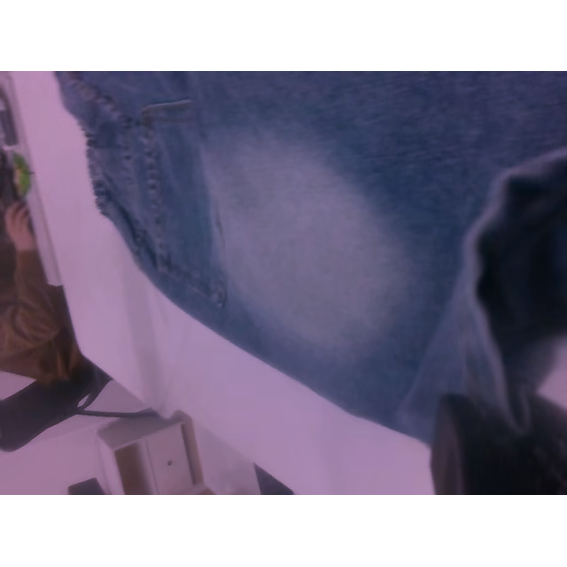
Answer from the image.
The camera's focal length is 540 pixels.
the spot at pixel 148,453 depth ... 316 centimeters
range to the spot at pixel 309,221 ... 22 centimeters
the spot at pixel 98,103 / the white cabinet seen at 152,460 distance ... 304 centimeters
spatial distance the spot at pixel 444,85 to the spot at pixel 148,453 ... 327 centimeters
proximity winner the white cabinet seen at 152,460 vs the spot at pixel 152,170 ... the spot at pixel 152,170
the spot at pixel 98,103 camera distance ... 42 centimeters
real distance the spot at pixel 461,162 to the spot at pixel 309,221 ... 7 centimeters
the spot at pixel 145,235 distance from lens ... 41 centimeters
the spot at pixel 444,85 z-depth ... 17 centimeters
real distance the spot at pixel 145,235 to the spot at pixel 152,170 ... 6 centimeters
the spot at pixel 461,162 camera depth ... 17 centimeters
